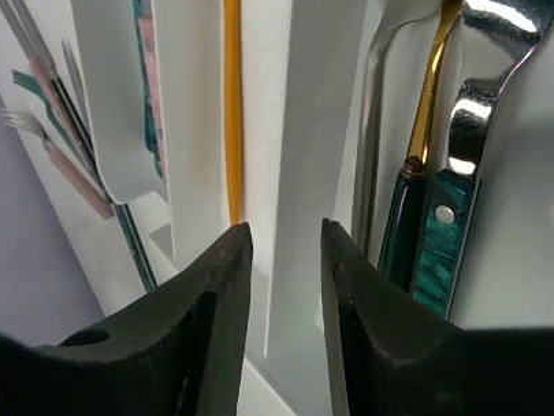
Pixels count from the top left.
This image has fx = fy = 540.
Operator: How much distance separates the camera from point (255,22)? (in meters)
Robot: I'd estimate 0.210 meters.
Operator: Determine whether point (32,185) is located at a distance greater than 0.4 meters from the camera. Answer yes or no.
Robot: Yes
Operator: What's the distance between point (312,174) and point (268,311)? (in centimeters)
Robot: Straight line: 7.4 centimeters.
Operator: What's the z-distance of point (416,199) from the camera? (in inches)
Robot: 6.6 inches or so.
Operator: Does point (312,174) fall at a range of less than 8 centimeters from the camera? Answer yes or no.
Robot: No
